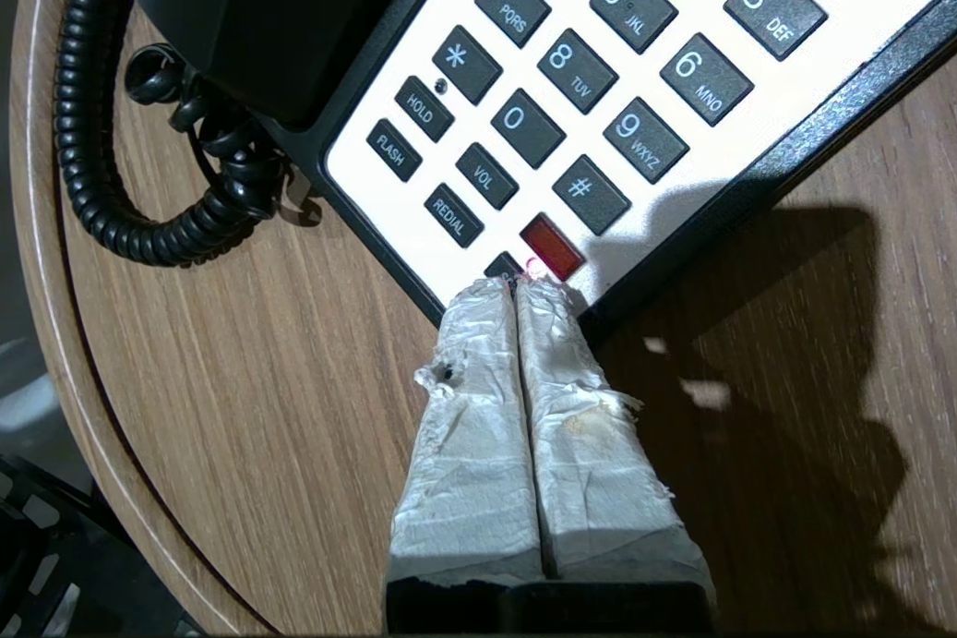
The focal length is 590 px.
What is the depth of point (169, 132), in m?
0.22
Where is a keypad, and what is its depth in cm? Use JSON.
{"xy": [701, 74], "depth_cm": 11.5}
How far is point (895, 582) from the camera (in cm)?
14.9
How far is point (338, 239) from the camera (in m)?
0.19
